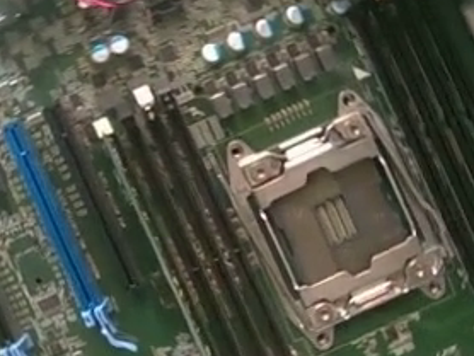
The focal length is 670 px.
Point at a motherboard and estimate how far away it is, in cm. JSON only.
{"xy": [251, 169], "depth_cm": 30.4}
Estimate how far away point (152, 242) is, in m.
0.308
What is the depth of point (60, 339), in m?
0.310
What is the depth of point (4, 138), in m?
0.304
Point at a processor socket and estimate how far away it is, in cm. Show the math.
Pixel: (338, 217)
Edges: (300, 136), (380, 304)
Apparent span = √((380 - 300)² + (304 - 136)²) = 186 px
Actual span ≈ 8.4 cm
Depth = focal length · actual span / apparent span = 670 · 8.4 / 186 = 30.3 cm
